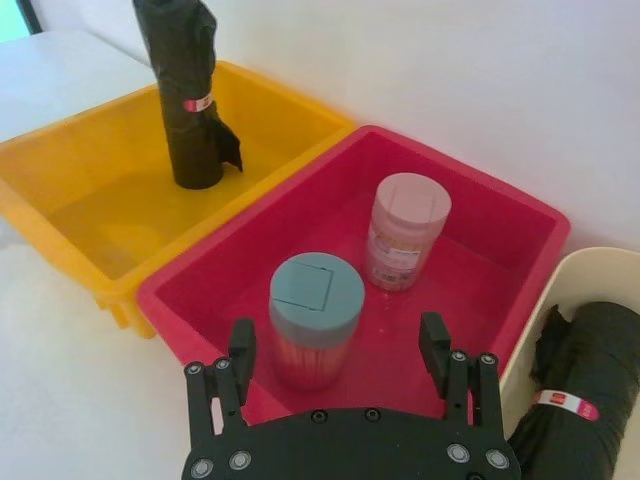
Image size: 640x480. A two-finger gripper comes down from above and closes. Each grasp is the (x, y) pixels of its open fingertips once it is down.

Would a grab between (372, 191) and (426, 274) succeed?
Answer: Yes

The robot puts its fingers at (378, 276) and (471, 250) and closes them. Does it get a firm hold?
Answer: No

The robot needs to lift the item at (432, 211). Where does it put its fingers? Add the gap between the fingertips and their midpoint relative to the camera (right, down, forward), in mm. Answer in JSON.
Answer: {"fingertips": [[356, 213], [453, 243]], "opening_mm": 71, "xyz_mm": [59, -8, 282]}

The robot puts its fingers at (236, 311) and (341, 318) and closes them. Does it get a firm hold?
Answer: No

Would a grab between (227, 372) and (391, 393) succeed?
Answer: No

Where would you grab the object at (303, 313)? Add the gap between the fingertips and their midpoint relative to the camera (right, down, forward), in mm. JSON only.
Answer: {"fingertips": [[252, 312], [375, 324]], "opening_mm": 71, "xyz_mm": [-4, 45, 226]}

